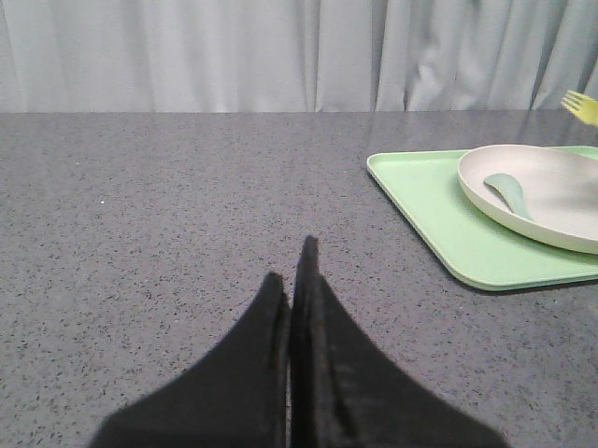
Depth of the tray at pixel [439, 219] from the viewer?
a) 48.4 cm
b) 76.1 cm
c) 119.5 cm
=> a
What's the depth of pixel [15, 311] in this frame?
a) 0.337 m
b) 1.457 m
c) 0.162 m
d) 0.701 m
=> a
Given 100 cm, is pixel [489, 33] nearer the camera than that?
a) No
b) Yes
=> b
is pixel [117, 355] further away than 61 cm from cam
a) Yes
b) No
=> b
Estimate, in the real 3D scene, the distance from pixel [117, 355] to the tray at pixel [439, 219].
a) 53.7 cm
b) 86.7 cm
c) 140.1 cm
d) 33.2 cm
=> d
